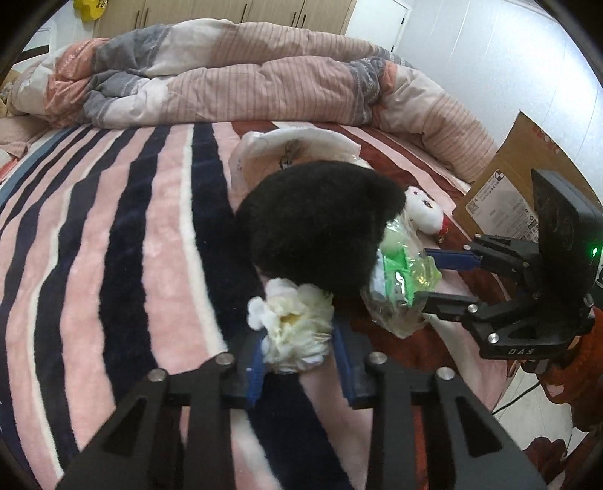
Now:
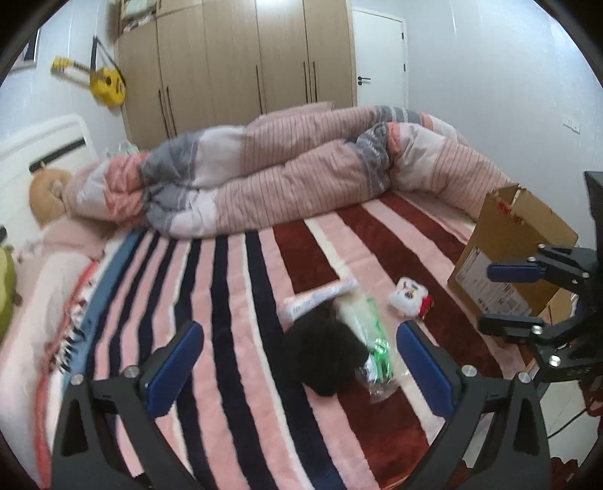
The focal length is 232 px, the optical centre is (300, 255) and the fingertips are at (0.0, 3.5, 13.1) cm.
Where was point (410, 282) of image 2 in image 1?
[422, 193]
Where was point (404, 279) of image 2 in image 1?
[412, 188]
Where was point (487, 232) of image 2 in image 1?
[515, 155]
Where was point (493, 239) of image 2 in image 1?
[522, 162]
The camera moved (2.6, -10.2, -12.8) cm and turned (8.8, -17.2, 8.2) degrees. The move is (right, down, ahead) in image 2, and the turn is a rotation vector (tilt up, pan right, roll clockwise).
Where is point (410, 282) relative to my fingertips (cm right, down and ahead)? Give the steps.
In image 1: (422, 193)
Lens distortion: large, but it mostly cancels out here
Corrected for the turn = (422, 193) rotated by (-8.8, 17.2, -8.2) degrees = (512, 195)
Parallax in x = 512 - 410 = 102 px
Pixels from centre = 512 - 300 = 212 px
Depth = (focal length * move right - pixels from centre * move ahead) / parallax = (232 * 2.6 - 212 * (-12.8)) / 102 = (603.2 - (-2713.6)) / 102 = 3316.8 / 102 = 32.5 cm
Right of the camera: about 16.8 cm
Down from the camera: about 4.3 cm
Offset = (right, down, depth) - fingertips = (16.8, 4.3, 32.5) - (0.0, 3.5, 13.1) = (16.8, 0.8, 19.4) cm
Between the fingers? no
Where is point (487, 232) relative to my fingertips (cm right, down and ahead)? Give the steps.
In image 1: (515, 155)
Lens distortion: too large to triangulate
Depth: about 22.4 cm
Right of the camera: about 23.9 cm
Down from the camera: about -2.9 cm
Offset = (right, down, depth) - fingertips = (23.9, -2.9, 22.4) - (0.0, 3.5, 13.1) = (23.9, -6.4, 9.3) cm
Between the fingers? no
